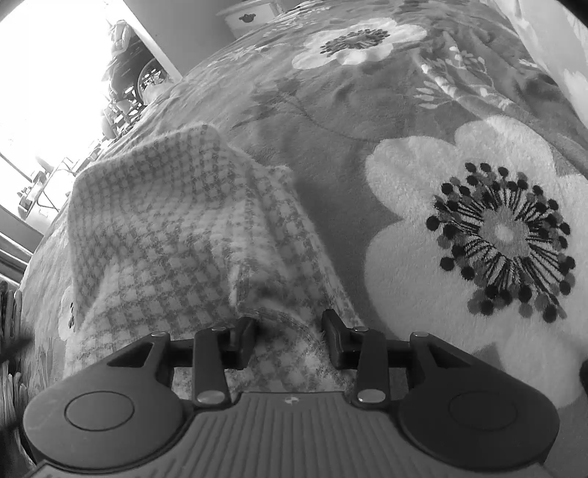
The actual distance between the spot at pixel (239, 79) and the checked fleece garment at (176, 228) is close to 42.9 cm.
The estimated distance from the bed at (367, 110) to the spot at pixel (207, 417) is 30.6 cm.
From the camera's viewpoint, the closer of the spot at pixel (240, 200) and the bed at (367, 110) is the spot at pixel (240, 200).
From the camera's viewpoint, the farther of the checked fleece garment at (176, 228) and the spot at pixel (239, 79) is the spot at pixel (239, 79).
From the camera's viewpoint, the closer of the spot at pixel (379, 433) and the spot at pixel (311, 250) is the spot at pixel (379, 433).
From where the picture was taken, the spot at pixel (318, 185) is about 24.1 cm away.
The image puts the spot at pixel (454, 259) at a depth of 16.3 cm.
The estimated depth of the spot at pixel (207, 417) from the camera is 5.0 cm.
